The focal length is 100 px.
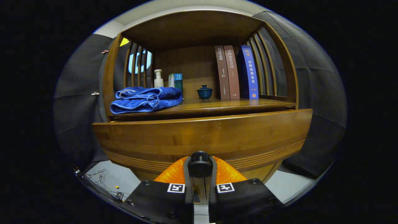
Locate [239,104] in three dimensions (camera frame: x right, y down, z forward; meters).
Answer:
(0.082, -0.027, 0.207)

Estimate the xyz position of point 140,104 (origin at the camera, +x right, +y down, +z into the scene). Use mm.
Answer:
(-131, -28, 193)

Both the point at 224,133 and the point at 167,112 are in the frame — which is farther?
the point at 167,112

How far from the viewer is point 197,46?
45.6cm

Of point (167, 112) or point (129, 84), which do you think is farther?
point (129, 84)

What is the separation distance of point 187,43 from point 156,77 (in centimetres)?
27.9

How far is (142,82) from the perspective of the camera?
1.297 feet

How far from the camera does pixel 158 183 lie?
0.202 feet

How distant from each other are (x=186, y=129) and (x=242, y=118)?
79mm

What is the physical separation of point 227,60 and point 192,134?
1.158 feet

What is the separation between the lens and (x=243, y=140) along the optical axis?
5.55 inches

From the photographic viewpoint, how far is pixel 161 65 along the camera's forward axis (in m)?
0.479

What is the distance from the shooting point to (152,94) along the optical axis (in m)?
0.196

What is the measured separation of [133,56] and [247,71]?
47.3cm

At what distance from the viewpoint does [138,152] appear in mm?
147

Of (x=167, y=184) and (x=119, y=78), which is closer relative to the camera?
(x=167, y=184)

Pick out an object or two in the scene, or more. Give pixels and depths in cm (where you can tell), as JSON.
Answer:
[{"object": "folded blue towel", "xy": [146, 99]}, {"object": "blue book", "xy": [250, 72], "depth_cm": 32.2}, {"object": "small dark lidded cup", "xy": [205, 92], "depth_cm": 41.2}, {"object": "pale pump bottle", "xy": [158, 78], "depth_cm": 40.1}, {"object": "countertop", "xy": [217, 105]}, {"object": "dark round drawer knob", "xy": [199, 158]}]

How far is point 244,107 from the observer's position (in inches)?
7.54
